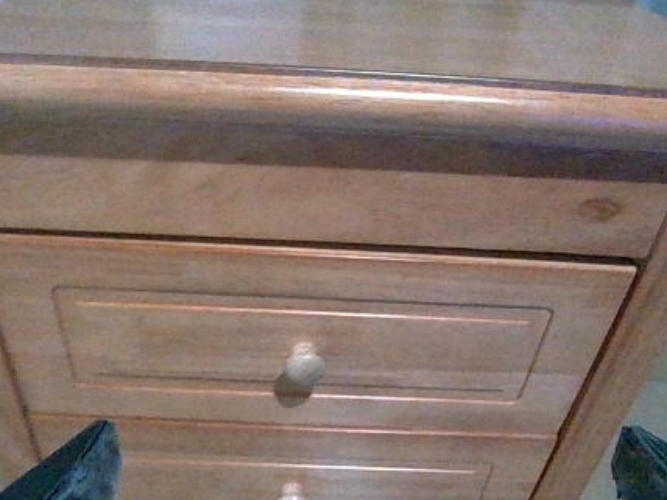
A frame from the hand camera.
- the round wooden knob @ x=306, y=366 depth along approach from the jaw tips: 23.3 centimeters.
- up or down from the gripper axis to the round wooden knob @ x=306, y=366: Down.
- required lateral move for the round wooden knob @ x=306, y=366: Left.
